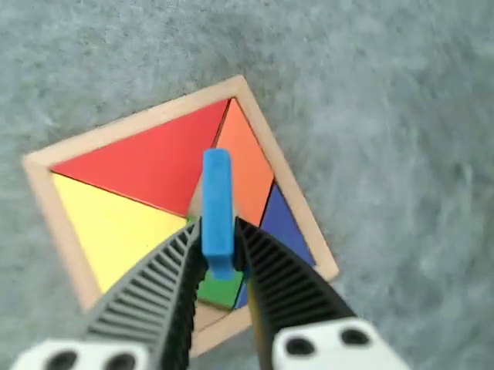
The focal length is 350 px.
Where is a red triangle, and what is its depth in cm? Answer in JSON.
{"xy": [151, 167], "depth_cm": 17.6}
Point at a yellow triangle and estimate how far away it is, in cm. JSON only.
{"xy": [119, 229], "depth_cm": 16.8}
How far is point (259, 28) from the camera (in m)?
0.21
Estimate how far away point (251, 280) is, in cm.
9.7
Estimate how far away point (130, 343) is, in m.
0.07
